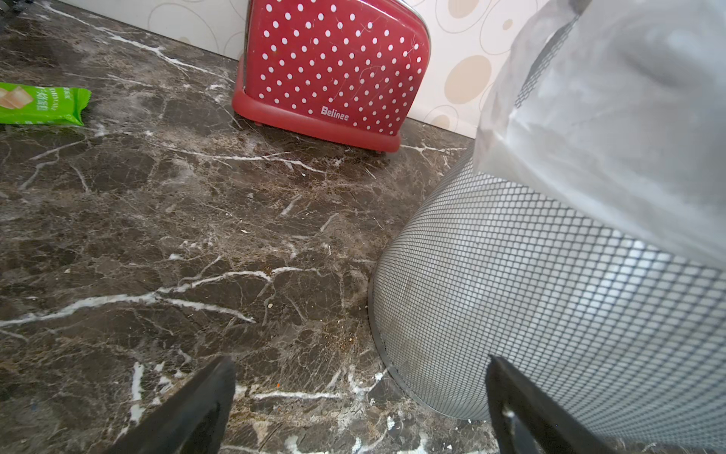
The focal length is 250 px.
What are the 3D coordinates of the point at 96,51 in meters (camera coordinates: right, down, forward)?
(-0.353, -0.221, 0.338)

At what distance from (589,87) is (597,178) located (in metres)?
0.031

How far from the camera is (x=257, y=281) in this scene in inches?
10.74

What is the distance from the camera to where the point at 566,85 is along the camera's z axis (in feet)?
0.328

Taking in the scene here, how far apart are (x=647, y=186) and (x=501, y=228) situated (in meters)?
0.077

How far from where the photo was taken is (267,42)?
0.305 metres

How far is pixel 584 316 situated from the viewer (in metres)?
0.125

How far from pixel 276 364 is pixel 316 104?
0.314 meters

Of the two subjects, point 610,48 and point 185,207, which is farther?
point 185,207

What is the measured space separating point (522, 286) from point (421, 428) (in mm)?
203

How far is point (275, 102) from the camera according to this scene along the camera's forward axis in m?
0.356

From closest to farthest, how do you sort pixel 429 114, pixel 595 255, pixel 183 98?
pixel 595 255 < pixel 183 98 < pixel 429 114

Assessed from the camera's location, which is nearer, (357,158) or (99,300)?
(99,300)

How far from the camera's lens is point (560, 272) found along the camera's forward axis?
13.1 centimetres

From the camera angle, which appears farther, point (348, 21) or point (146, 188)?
point (348, 21)

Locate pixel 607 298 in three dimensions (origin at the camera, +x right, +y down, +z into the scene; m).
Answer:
(0.115, 0.031, 0.117)

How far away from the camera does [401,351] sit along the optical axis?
24.8 centimetres

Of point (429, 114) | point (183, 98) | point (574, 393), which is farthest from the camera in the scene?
point (429, 114)

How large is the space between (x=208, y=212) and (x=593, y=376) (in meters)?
0.345

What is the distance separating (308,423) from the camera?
0.749 ft

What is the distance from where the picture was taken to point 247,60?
0.324 m

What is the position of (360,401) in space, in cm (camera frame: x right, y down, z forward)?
(0.0, 16.3, 25.4)

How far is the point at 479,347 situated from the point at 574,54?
16.2cm
